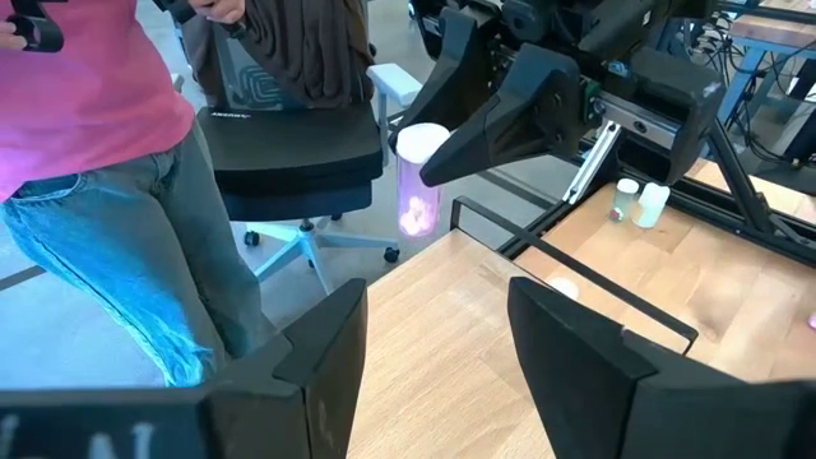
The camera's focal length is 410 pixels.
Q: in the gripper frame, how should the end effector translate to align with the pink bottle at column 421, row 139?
The gripper is lined up with the pink bottle at column 421, row 139 once it moves 0.3 centimetres to the left and 2.5 centimetres up.
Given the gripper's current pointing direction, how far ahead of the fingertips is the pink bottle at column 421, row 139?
The approach depth from the fingertips to the pink bottle at column 421, row 139 is about 10.8 centimetres.
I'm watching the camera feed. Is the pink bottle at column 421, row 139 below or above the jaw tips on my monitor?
The pink bottle at column 421, row 139 appears above the jaw tips in the image.
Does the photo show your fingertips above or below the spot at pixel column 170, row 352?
In the photo, the fingertips are above the spot at pixel column 170, row 352.
